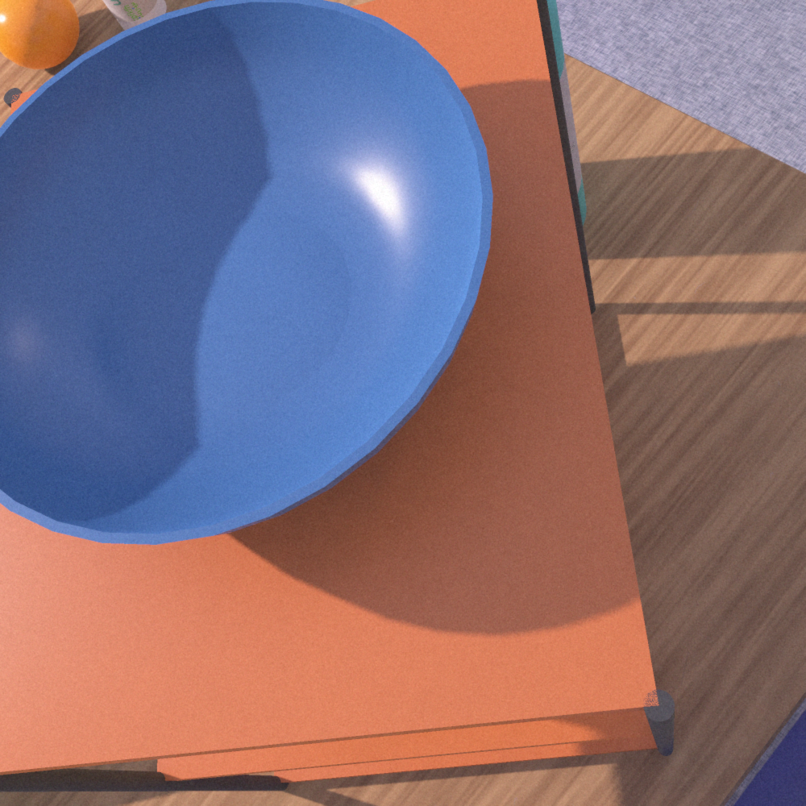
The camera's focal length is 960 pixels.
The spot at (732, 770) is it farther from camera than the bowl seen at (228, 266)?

Yes

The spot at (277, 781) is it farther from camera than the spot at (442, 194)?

Yes

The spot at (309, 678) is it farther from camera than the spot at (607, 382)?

No

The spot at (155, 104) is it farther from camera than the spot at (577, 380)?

Yes

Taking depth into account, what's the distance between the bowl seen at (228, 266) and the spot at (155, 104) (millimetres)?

About 66 mm

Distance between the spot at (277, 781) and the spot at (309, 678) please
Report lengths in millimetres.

About 302 mm

